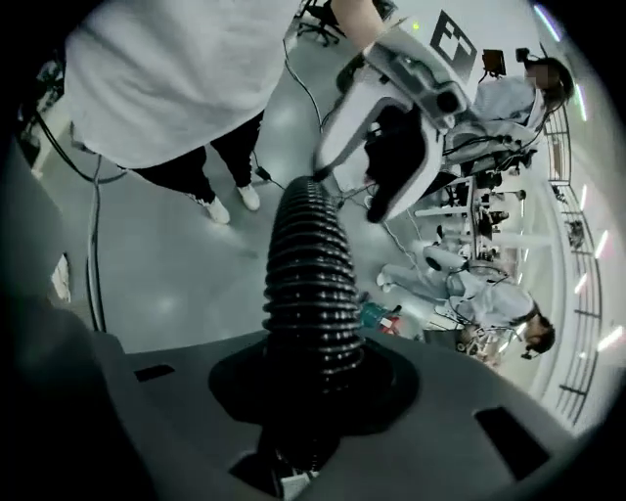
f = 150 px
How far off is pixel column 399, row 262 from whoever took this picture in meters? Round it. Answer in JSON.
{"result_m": 1.8}
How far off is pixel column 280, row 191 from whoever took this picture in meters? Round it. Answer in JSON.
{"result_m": 1.3}
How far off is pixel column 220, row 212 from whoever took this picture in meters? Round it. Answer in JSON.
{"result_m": 1.0}
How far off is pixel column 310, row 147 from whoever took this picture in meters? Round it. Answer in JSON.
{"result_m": 1.4}
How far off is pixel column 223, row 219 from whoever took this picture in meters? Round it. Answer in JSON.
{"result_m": 1.0}
